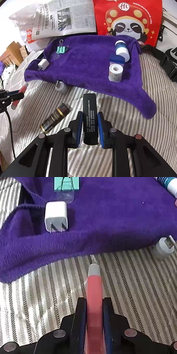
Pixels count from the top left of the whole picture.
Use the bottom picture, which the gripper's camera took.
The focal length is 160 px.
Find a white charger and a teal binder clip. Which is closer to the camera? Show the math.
White charger: at (55, 216), depth ≈ 17.7 cm
Teal binder clip: at (66, 181), depth ≈ 23.8 cm
Comparison: 17.7 < 23.8
Closer to the camera: white charger
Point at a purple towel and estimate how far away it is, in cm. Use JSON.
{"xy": [117, 216], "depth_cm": 22.3}
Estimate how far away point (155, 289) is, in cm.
17.5
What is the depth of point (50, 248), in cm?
15.3
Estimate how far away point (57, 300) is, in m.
0.157
